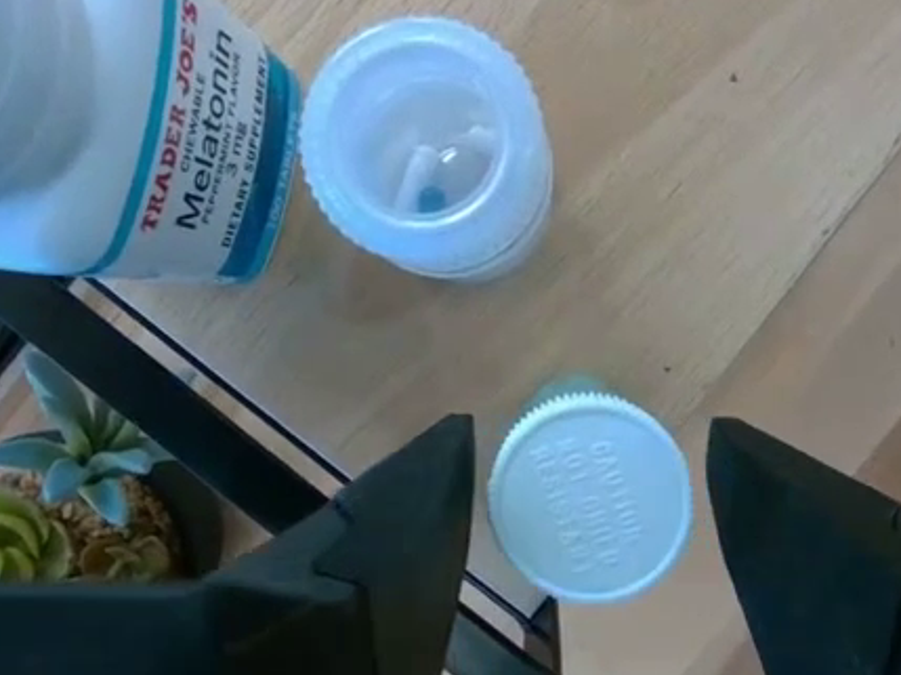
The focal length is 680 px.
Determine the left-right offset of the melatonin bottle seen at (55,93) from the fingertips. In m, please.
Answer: left 0.066 m
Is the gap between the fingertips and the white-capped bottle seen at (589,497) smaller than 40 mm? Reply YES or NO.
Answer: YES
